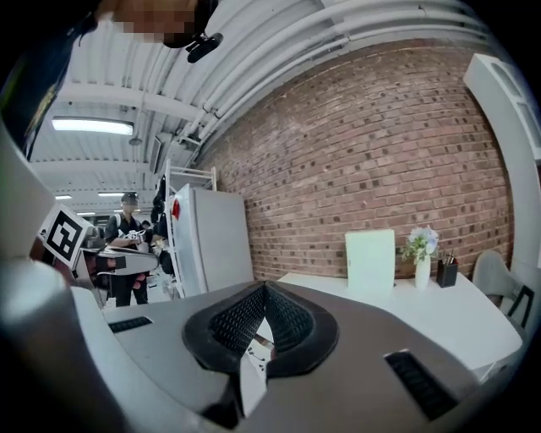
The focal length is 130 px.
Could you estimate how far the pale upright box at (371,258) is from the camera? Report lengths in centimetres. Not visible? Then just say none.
52.7 centimetres

